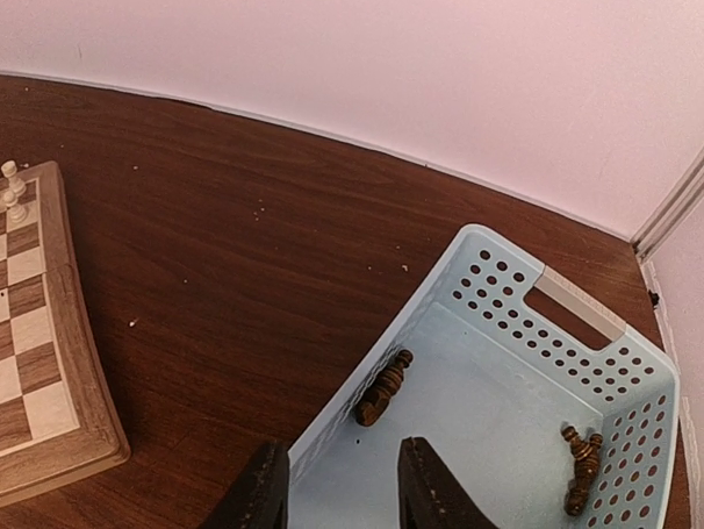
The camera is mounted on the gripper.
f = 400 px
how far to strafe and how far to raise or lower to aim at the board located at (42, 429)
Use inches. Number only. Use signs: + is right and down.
-6.9, +3.1
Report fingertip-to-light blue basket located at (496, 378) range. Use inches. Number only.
8.9
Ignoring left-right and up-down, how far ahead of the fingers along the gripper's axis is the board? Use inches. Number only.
1.9
